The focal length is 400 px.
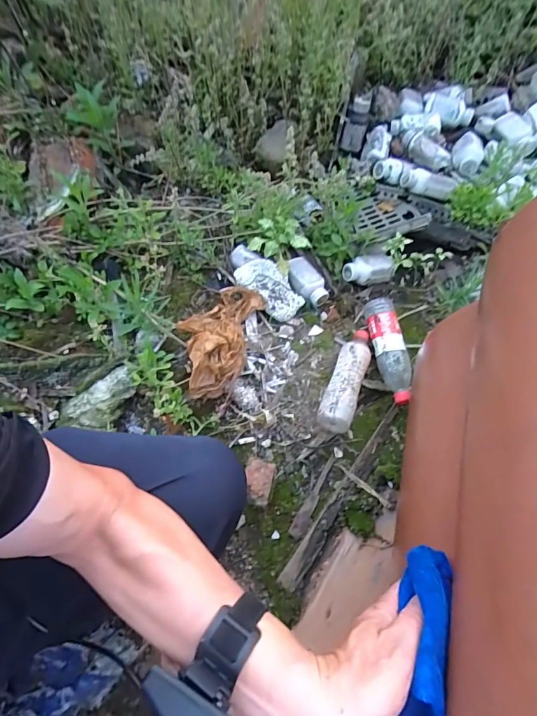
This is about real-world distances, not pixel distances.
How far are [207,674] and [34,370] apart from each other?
1.963ft

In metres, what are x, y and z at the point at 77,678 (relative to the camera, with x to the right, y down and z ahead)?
(-0.284, 0.477, 0.592)

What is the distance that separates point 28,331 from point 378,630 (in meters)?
0.806

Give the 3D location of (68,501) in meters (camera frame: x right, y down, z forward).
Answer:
(-0.143, 0.103, 0.284)

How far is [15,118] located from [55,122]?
9.1 centimetres

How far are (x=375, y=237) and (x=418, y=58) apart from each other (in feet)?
2.111

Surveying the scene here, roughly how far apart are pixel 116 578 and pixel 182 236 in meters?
0.736

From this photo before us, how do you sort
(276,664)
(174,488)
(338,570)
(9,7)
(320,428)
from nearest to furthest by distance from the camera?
(276,664) < (174,488) < (338,570) < (320,428) < (9,7)

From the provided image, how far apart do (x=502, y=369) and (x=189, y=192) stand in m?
0.904

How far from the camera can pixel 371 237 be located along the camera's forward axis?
92.8 cm

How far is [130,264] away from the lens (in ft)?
2.931

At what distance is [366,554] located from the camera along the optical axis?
27.79 inches

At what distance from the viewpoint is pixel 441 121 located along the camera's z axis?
3.379 ft

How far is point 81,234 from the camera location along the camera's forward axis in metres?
0.847

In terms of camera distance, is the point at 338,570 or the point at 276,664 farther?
the point at 338,570

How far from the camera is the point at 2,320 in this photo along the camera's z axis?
0.795 metres

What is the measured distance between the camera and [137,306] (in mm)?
743

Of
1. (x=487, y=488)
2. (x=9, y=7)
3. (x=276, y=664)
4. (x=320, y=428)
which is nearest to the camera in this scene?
(x=276, y=664)

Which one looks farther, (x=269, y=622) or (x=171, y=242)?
(x=171, y=242)

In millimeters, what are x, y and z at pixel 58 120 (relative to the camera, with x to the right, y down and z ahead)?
(-548, -620, 1036)

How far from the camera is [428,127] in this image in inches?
39.98

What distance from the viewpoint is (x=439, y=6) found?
1.014 metres

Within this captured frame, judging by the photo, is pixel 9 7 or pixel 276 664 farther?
pixel 9 7
